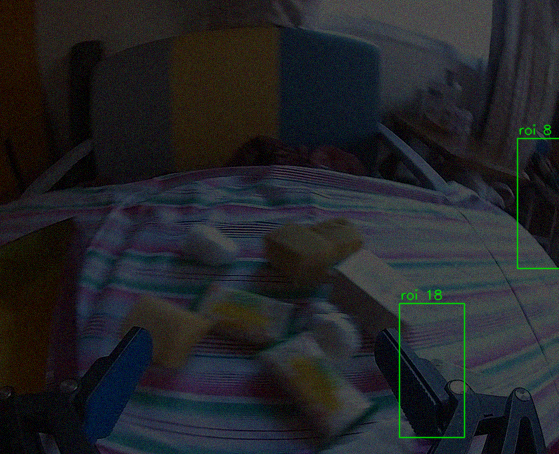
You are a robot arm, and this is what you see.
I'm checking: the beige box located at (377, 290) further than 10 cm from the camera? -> yes
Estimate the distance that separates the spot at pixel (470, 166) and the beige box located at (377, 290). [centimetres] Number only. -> 79.0
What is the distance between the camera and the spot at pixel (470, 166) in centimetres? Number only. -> 72.6
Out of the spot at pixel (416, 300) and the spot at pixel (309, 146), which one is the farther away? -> spot at pixel (309, 146)
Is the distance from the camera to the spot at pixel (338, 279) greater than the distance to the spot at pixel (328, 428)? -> yes
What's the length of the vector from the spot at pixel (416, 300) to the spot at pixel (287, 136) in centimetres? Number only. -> 77.3
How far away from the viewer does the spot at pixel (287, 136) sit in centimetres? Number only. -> 89.3
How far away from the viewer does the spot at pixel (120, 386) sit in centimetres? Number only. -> 7.0
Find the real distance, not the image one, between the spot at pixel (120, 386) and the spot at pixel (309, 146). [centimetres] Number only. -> 92.2
